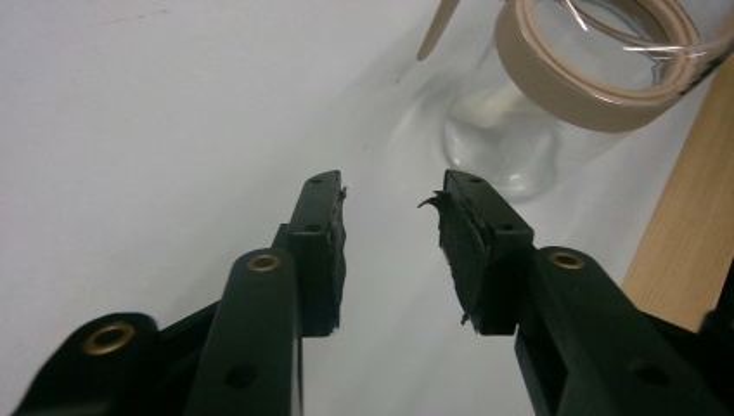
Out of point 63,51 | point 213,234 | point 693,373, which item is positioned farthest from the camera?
point 63,51

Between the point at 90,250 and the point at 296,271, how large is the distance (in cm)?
15.3

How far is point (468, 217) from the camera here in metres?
0.091

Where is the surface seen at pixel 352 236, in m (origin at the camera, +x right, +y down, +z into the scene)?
(-0.008, 0.015, 0.200)

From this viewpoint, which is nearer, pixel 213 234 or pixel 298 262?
pixel 298 262

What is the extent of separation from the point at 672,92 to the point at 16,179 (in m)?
0.295

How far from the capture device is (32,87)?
0.205 metres

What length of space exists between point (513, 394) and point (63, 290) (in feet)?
0.709

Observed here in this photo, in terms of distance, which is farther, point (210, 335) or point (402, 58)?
point (402, 58)

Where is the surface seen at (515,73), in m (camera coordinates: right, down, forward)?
(0.059, -0.054, 0.150)

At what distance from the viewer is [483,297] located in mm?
82

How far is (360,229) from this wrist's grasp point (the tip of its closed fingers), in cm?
9.6

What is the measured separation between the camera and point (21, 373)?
0.510 feet

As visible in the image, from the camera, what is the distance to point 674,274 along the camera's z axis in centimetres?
22.1

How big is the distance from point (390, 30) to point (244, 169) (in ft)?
0.464

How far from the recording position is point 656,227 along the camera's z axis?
231mm

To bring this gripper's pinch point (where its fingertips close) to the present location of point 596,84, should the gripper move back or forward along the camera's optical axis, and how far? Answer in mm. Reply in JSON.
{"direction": "forward", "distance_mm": 30}

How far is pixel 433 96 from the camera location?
9.58 inches

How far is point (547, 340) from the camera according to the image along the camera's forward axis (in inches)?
2.68

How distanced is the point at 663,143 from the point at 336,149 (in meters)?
0.227

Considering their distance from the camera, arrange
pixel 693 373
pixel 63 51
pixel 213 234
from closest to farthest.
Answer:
1. pixel 693 373
2. pixel 213 234
3. pixel 63 51

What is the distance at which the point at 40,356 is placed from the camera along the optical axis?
0.159m

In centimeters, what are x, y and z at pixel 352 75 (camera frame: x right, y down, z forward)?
(-1.0, -8.5, 24.0)

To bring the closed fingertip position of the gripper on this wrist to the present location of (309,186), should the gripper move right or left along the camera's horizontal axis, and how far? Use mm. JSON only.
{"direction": "left", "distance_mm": 20}

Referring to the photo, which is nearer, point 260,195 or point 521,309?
point 521,309

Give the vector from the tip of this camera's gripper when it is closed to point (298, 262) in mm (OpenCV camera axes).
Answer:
(-19, 16, -28)

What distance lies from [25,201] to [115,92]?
0.239 feet
